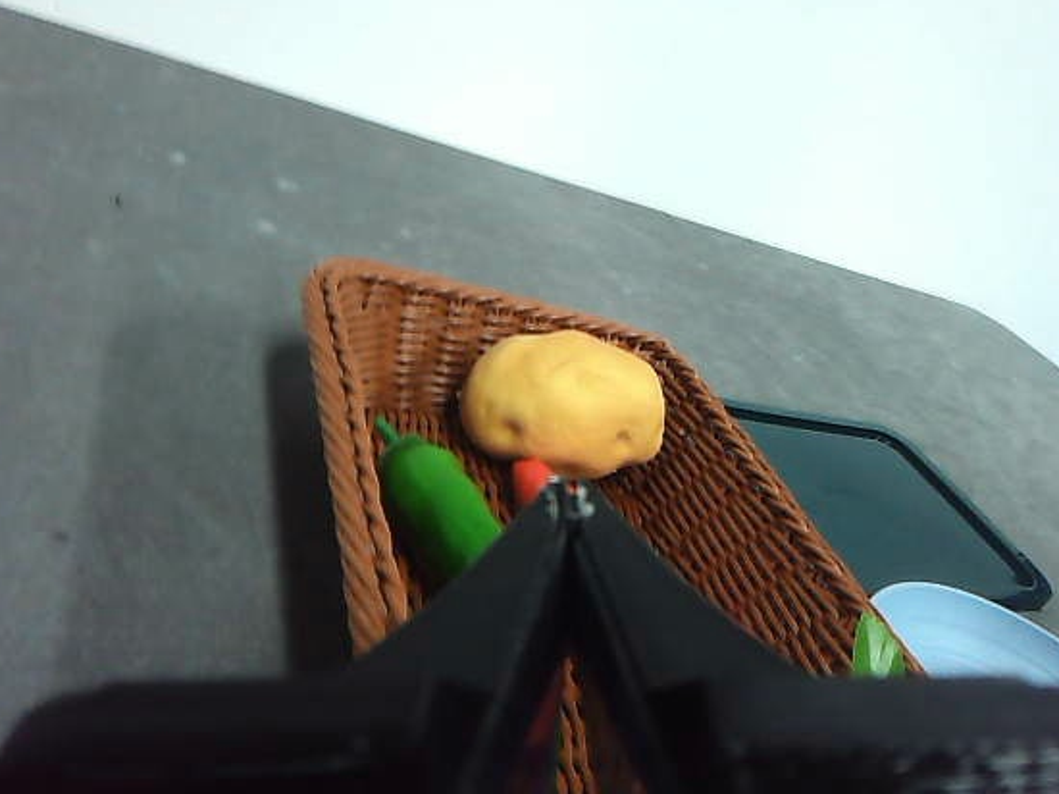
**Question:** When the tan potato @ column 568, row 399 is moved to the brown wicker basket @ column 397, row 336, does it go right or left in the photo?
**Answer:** left

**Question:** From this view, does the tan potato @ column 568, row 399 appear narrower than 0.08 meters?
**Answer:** yes

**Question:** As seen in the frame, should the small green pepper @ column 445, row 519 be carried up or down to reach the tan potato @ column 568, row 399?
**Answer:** up

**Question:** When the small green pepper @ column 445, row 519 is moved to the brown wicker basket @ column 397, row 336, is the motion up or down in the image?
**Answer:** up

